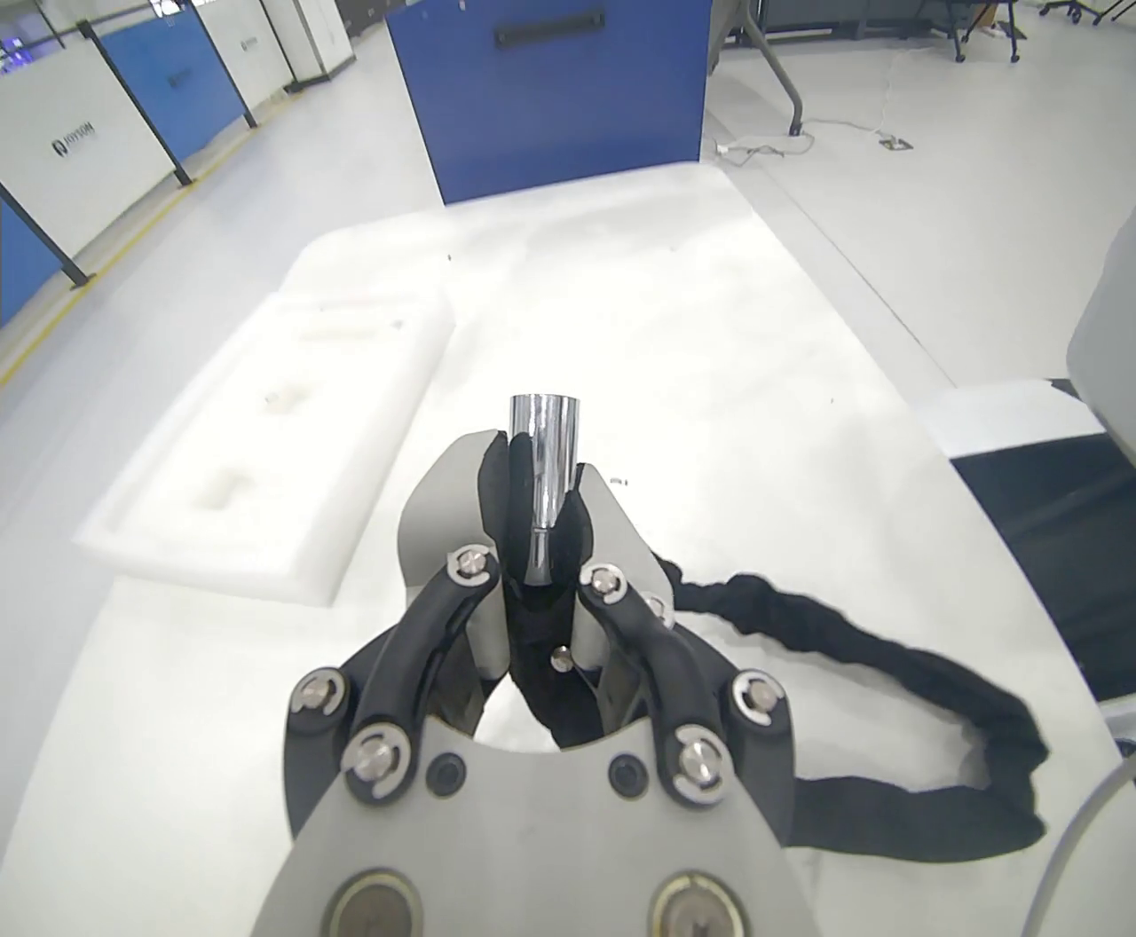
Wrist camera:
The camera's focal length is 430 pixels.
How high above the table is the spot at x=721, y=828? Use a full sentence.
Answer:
Relative to the table, the height of the spot at x=721, y=828 is 16.6 cm.
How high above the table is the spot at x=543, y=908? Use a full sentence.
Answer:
Measured up from the table, the spot at x=543, y=908 is at 17.2 cm.
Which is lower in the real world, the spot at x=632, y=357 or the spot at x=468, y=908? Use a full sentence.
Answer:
The one that's lower is the spot at x=632, y=357.
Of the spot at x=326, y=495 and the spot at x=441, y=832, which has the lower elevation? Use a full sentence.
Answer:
Of the spot at x=326, y=495 and the spot at x=441, y=832, the spot at x=326, y=495 is lower.
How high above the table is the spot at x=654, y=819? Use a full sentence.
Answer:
Measured up from the table, the spot at x=654, y=819 is at 16.7 cm.
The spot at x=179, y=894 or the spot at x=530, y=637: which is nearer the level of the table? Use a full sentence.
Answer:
The one that's lower is the spot at x=179, y=894.
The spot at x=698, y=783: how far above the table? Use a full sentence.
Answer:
Relative to the table, the height of the spot at x=698, y=783 is 16.6 cm.
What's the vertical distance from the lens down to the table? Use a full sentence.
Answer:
The camera is 23.9 cm above the table.
